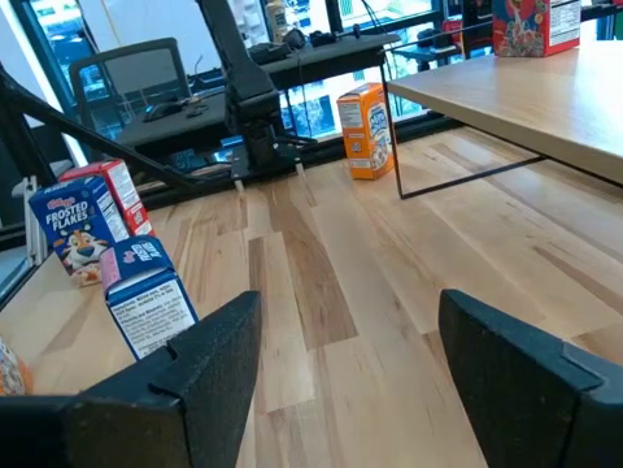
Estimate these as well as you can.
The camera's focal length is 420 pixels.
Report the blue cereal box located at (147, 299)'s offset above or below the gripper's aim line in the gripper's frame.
6.0 centimeters down
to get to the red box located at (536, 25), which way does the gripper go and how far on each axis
19.8 centimeters right, 10.2 centimeters up, 34.4 centimeters forward
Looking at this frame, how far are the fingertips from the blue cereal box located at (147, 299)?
approximately 16.3 centimeters
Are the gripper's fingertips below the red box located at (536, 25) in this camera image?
yes
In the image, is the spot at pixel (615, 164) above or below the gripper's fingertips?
above
